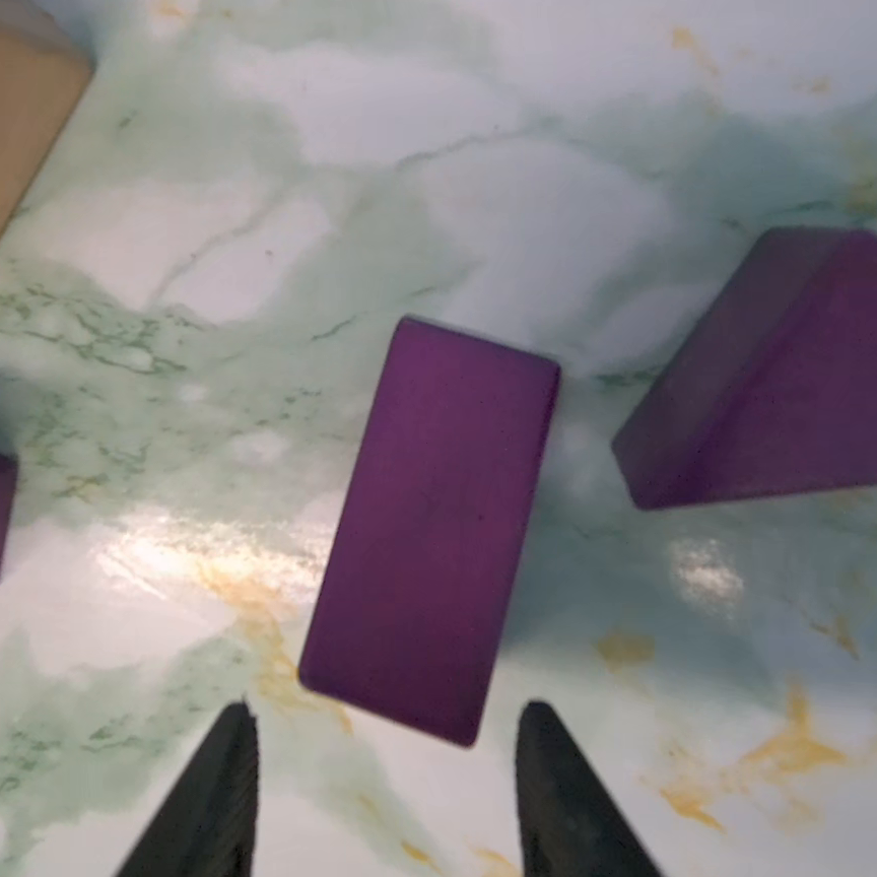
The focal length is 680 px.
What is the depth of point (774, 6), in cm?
10.5
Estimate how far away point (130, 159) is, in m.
0.13
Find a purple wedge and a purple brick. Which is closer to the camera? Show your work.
Purple wedge: at (831, 379), depth ~ 8.4 cm
Purple brick: at (431, 528), depth ~ 11.2 cm
Comparison: 8.4 < 11.2
Closer to the camera: purple wedge
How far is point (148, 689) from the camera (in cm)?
14.2
